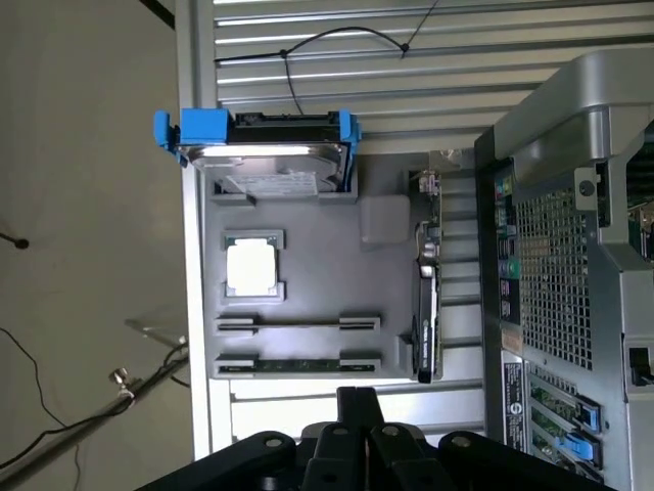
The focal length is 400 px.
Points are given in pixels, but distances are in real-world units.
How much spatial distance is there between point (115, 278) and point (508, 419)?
1203 mm

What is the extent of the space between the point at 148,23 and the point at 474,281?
1.36 metres

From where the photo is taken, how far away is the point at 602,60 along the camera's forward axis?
0.21 meters

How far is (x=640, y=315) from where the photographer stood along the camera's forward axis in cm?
20.6

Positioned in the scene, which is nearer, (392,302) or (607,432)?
(607,432)

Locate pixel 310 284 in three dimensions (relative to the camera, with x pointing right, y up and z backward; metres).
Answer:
(-0.015, -0.032, -0.369)

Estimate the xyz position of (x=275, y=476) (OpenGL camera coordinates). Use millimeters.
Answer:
(-13, -56, -98)

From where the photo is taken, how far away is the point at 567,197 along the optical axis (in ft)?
0.82

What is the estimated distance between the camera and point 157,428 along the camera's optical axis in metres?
1.21

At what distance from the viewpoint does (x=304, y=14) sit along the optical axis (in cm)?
39.1

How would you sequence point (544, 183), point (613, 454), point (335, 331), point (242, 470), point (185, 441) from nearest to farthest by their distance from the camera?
point (242, 470), point (613, 454), point (544, 183), point (335, 331), point (185, 441)

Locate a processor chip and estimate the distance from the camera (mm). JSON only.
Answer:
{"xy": [251, 269], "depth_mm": 358}

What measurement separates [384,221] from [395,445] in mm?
149

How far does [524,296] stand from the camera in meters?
0.31

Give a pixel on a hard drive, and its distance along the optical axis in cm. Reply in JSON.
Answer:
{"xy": [269, 163], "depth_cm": 24.5}

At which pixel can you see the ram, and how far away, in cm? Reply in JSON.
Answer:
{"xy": [295, 362], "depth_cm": 36.3}

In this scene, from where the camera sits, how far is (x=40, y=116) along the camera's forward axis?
1.27m

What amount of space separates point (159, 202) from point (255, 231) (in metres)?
1.00

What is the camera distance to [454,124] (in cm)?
38.2

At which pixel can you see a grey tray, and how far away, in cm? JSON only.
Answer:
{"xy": [317, 276], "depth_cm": 37.0}

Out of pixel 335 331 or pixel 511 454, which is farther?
pixel 335 331
